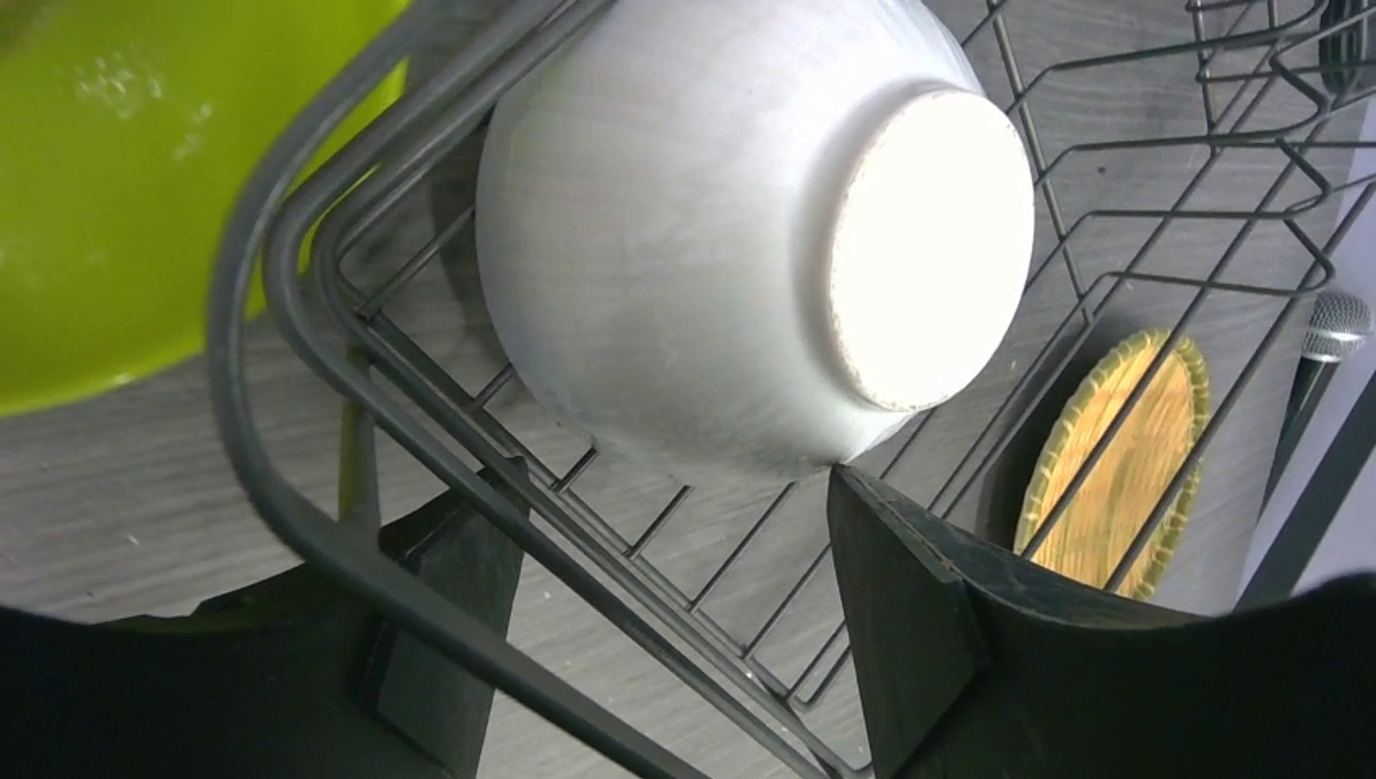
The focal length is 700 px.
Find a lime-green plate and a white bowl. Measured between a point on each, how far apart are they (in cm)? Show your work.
Lime-green plate: pixel (154, 88), depth: about 12.1 cm
White bowl: pixel (756, 179), depth: about 10.3 cm
Gap in the image plane: about 10.6 cm
Depth gap = 12.1 - 10.3 = 1.8 cm
Straight-line distance = sqrt(gap in the image plane^2 + depth gap^2) = sqrt(10.6^2 + 1.8^2) = 10.8 cm
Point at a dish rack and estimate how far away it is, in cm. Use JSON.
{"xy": [1282, 44], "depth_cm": 37.1}
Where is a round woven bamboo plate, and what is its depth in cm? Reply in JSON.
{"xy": [1081, 550], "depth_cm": 36.3}
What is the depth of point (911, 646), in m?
0.10
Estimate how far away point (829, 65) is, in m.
0.10
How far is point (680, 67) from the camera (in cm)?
10.3
